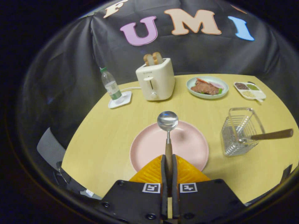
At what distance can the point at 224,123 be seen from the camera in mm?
209

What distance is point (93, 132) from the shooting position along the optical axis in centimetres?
42.5

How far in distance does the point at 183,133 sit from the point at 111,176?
27.3 cm

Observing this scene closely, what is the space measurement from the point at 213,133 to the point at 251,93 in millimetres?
348

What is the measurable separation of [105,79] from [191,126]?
453 millimetres

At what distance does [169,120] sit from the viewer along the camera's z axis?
0.676ft

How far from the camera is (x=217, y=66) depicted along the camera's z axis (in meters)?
0.571

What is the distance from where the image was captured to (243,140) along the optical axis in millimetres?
120

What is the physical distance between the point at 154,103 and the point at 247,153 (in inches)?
16.67

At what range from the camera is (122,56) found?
71.5cm

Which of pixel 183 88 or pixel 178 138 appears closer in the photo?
pixel 178 138

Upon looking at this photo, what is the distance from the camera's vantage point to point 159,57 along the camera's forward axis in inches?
16.75

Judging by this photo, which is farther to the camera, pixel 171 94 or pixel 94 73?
pixel 94 73

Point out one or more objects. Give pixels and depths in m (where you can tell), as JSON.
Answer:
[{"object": "fork", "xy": [267, 135]}, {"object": "tabletop", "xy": [103, 137], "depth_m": 0.381}, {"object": "pink plate", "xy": [186, 146], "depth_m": 0.247}, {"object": "toaster", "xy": [155, 80], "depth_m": 0.379}, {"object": "wire cutlery holder", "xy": [239, 133]}, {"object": "small divided tray", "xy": [249, 90], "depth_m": 0.309}]

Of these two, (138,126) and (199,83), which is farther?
(199,83)

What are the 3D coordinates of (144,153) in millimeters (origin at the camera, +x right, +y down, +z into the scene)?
(-20, 135, 269)

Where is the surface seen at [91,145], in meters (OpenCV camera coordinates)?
(-0.257, 0.155, 0.363)

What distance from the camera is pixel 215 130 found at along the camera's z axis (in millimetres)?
256
